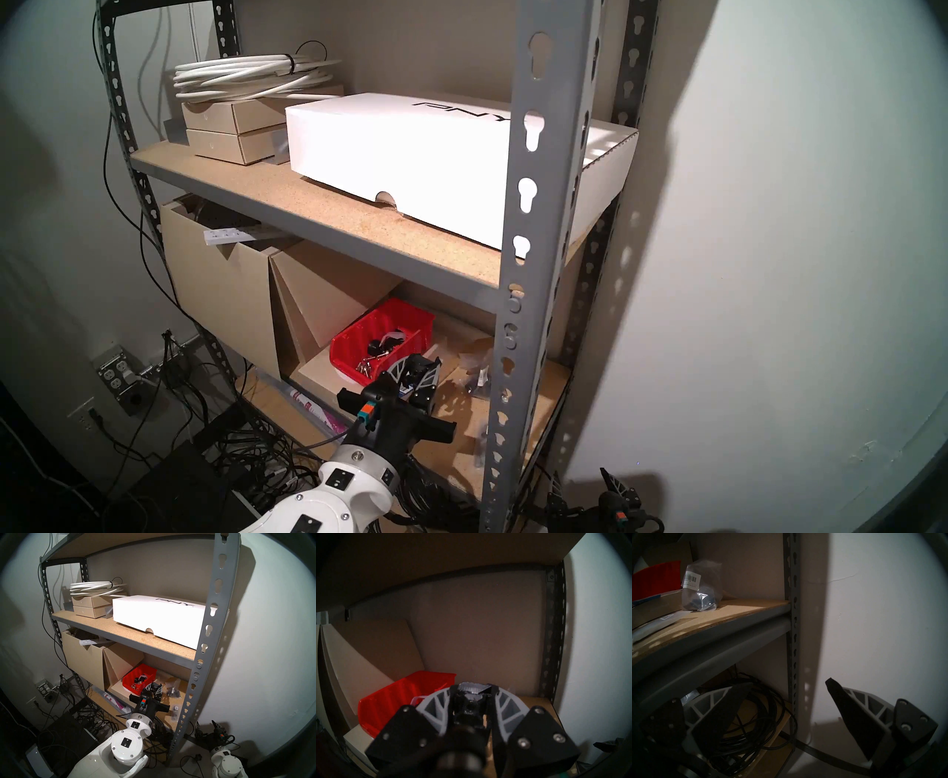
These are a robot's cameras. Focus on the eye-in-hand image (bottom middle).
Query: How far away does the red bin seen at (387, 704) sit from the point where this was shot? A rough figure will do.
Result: The camera is 7 in from the red bin seen at (387, 704).
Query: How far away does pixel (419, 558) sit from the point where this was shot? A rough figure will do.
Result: The camera is 8 in from pixel (419, 558).
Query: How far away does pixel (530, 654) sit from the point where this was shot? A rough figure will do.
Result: The camera is 13 in from pixel (530, 654).
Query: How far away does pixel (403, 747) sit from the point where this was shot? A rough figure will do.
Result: The camera is 2 in from pixel (403, 747).
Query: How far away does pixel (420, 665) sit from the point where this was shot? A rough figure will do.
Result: The camera is 15 in from pixel (420, 665).
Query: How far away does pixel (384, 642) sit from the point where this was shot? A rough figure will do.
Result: The camera is 11 in from pixel (384, 642).
